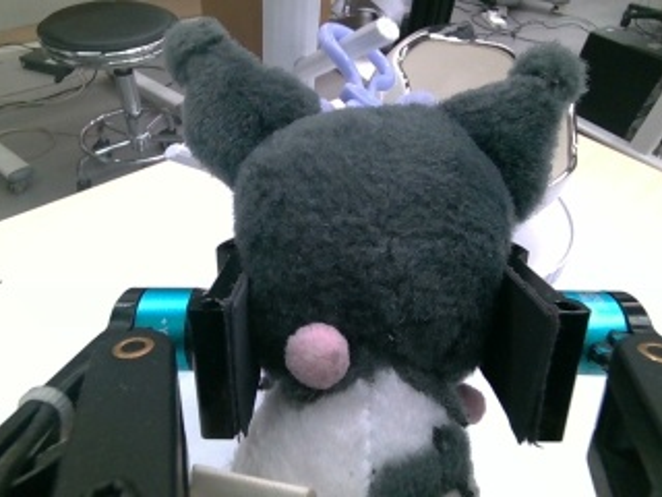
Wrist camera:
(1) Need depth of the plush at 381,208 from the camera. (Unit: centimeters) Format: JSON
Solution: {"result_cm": 7.3}
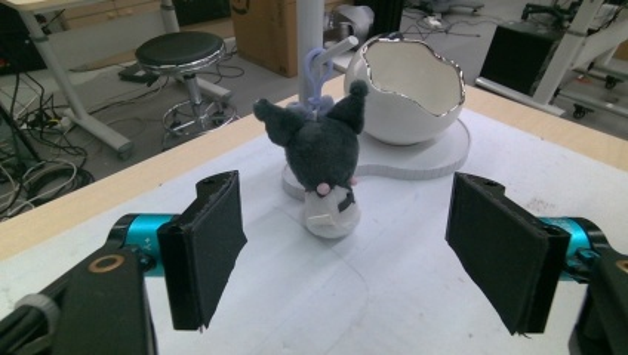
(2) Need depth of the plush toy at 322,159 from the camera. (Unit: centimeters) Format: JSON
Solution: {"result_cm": 24.8}
